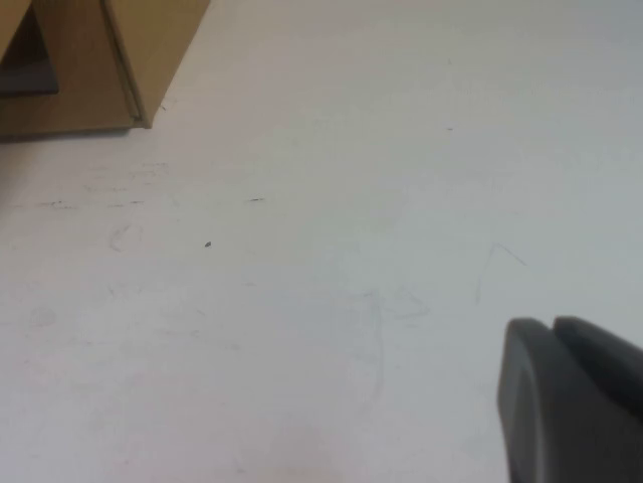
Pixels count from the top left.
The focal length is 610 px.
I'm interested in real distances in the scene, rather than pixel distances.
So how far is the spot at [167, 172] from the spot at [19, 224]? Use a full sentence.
Taking depth into account, the spot at [167, 172] and the spot at [19, 224] are 0.098m apart.
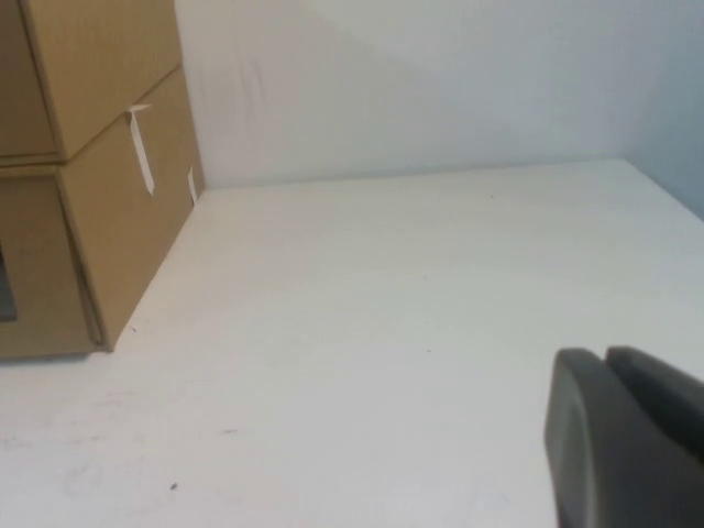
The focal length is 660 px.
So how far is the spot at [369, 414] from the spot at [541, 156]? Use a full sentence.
Taking depth into account, the spot at [369, 414] and the spot at [541, 156] are 0.509m apart.
